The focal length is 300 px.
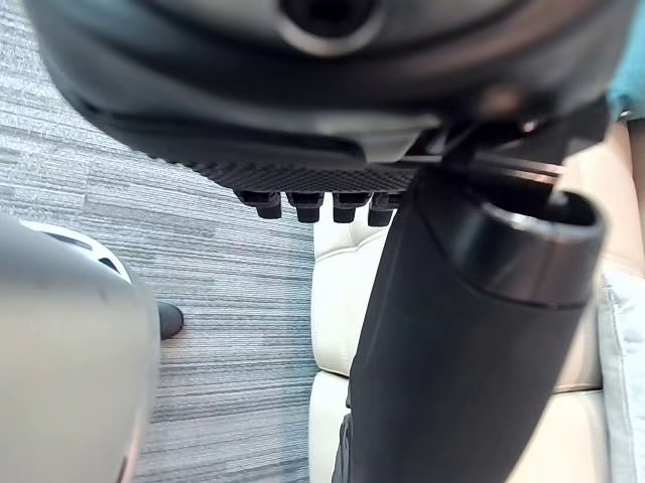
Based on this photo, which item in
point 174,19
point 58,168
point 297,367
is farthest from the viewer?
point 297,367

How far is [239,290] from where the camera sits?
0.636 m

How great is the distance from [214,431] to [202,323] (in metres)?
0.212

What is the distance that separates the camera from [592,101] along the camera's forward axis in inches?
1.71

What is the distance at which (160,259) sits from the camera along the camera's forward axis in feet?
1.862

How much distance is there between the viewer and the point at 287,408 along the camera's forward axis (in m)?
0.663

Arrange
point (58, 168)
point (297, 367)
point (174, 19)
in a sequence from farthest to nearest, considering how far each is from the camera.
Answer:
1. point (297, 367)
2. point (58, 168)
3. point (174, 19)

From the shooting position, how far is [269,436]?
25.11 inches

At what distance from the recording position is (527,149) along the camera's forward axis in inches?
1.87

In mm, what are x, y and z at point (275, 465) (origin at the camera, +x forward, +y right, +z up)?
(638, -126, -444)

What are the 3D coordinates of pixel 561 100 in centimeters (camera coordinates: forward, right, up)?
(4.2, 3.3, 2.3)

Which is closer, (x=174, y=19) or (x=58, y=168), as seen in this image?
(x=174, y=19)

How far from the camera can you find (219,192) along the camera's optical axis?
0.633 meters

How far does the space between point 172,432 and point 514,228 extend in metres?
0.685

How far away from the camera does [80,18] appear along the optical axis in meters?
0.036

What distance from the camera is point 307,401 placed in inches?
27.01

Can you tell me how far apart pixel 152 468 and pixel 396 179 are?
693 millimetres

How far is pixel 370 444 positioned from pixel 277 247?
2.085 feet

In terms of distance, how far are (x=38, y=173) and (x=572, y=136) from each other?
0.703 m

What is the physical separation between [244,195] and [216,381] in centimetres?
60.3

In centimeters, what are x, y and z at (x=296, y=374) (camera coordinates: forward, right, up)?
(68.0, -8.7, -26.7)

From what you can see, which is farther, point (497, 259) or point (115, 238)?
point (115, 238)
